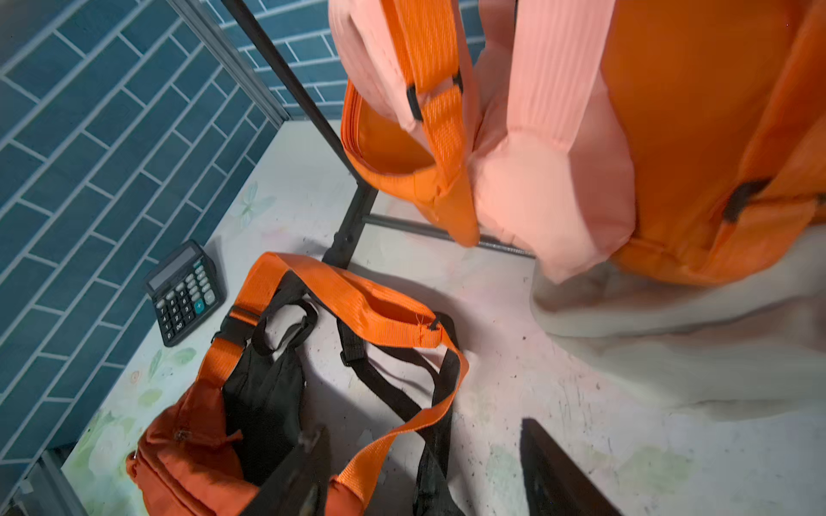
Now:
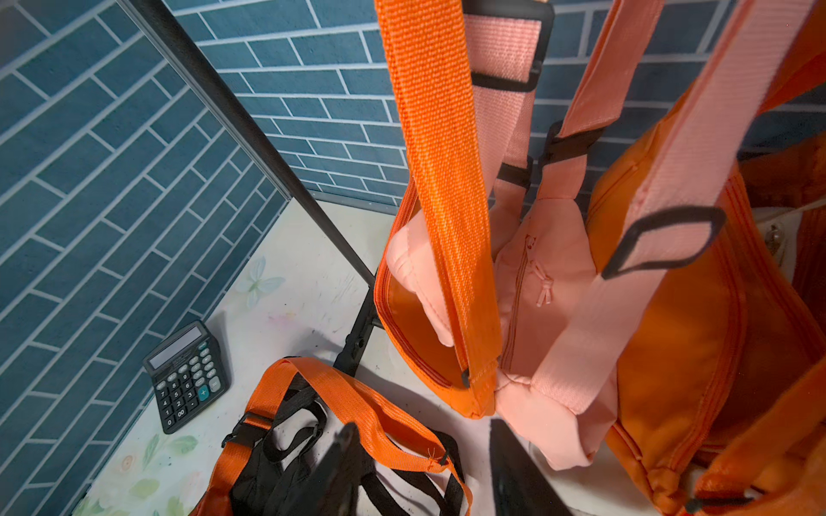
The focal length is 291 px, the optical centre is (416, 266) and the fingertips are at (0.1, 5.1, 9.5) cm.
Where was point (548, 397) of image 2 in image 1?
[527, 132]
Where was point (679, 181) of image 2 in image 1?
out of view
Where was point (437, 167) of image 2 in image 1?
out of view
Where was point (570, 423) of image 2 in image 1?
[560, 169]
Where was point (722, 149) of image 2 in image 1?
out of view
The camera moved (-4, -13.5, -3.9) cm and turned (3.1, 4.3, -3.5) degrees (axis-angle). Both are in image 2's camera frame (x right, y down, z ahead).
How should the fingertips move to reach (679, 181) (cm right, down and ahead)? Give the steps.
Match in image 1: out of view, so can't triangulate
Estimated depth ≈ 10.0 cm
Right of the camera = (x − centre x) × depth ÷ focal length = (679 − 416) × 10.0 ÷ 291 = 9.0 cm
Down from the camera = (y − centre y) × depth ÷ focal length = (181 − 266) × 10.0 ÷ 291 = -2.9 cm
Offset = (right, down, depth) − fingertips = (9.0, -2.9, 10.0) − (0.1, 5.1, 9.5) = (8.9, -8.0, 0.5) cm
Between the fingers? no
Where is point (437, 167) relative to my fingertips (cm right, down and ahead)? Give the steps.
Match in image 1: out of view, so can't triangulate
Estimated depth ≈ 10.7 cm
Right of the camera ≈ 0.8 cm
Down from the camera ≈ -3.4 cm
Offset = (right, down, depth) − fingertips = (0.8, -3.4, 10.7) − (0.1, 5.1, 9.5) = (0.7, -8.5, 1.2) cm
Between the fingers? no
